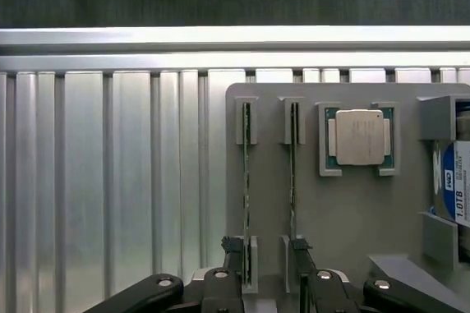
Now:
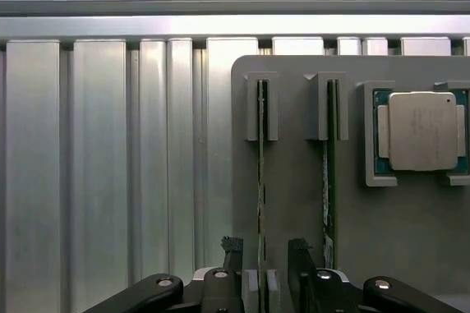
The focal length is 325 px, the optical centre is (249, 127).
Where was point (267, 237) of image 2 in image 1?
[251, 212]
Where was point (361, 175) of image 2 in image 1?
[317, 168]
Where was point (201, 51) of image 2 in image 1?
[204, 78]
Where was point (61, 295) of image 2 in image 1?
[104, 253]
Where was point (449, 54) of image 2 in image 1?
[383, 81]
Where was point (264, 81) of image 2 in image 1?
[248, 103]
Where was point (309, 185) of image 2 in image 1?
[280, 175]
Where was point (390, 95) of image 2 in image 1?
[337, 112]
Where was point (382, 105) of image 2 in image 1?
[331, 119]
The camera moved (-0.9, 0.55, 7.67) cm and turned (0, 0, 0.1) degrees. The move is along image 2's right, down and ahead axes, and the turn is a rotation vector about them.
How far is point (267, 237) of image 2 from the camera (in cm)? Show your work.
Same point in image 1: (251, 212)
Lens distortion: small
With the camera's turn undone = (251, 212) rotated by (0, 0, -0.1) degrees = (251, 212)
Shift in y = 212 − 237 = -25 px
Pixels from centre = 212 − 127 = 85 px
Depth = (focal length × move down − pixels from centre × move ahead) / shift = (325 × 0.55 − 85 × 7.67) / (-25) = (178.75 − 651.95) / (-25) = -473.2 / (-25) = 18.9 cm
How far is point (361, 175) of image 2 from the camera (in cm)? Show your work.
Same point in image 1: (317, 168)
Lens distortion: small
With the camera's turn undone = (317, 168) rotated by (0, 0, -0.1) degrees = (317, 168)
Shift in x = 317 − 361 = -44 px
Pixels from centre = 317 − 249 = 68 px
Depth = (focal length × move right − pixels from centre × move ahead) / shift = (325 × (-0.9) − 68 × 7.67) / (-44) = (-292.5 − 521.56) / (-44) = -814.06 / (-44) = 18.5 cm
